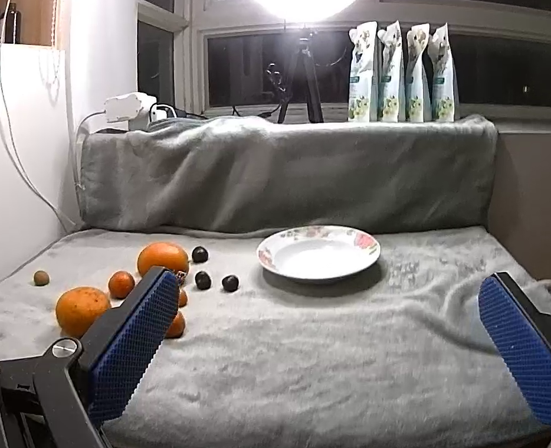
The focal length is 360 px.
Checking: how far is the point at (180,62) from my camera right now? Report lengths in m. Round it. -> 1.29 m
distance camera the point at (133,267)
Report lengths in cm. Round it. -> 57 cm
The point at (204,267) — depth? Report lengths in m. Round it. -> 0.57 m
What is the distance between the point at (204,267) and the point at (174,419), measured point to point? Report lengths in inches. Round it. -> 12 in
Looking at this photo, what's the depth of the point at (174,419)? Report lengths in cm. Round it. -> 28 cm
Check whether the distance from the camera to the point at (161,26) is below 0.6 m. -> no
